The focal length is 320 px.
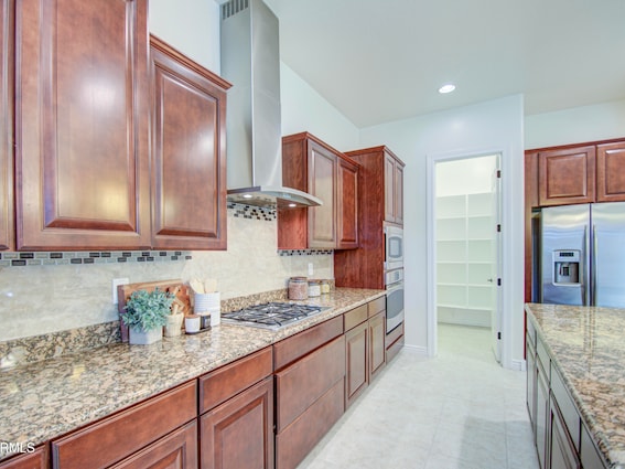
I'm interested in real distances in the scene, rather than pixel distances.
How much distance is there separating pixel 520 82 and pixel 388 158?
143 centimetres

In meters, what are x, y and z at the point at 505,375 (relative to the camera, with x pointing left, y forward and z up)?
(-1.96, 3.27, -1.43)

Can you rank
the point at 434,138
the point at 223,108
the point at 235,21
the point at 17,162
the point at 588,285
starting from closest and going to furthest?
the point at 17,162, the point at 223,108, the point at 235,21, the point at 588,285, the point at 434,138

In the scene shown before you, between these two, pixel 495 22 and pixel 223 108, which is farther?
pixel 495 22

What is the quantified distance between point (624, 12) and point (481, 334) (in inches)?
155

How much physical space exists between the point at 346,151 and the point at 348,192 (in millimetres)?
845

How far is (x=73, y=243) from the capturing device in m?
1.05

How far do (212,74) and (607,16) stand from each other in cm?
276

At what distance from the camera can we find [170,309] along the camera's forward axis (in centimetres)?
157

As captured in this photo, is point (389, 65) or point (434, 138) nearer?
point (389, 65)

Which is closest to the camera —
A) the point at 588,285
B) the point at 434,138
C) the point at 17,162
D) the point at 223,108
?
the point at 17,162

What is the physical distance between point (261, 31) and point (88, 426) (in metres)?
2.23

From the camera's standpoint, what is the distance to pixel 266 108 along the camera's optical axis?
84.0 inches

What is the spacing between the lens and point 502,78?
123 inches

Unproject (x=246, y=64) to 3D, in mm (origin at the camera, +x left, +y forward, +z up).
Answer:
(426, 2061, 1093)

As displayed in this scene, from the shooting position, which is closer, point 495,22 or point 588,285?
point 495,22

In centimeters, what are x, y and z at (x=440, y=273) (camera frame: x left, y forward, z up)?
(-219, 552, -66)

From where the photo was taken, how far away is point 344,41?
2.54 metres

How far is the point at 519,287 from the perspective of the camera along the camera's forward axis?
343 cm

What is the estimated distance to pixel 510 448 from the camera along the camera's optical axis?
213 cm

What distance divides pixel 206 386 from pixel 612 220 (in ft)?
12.9

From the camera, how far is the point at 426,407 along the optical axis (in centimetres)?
265

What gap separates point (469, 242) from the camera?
527cm
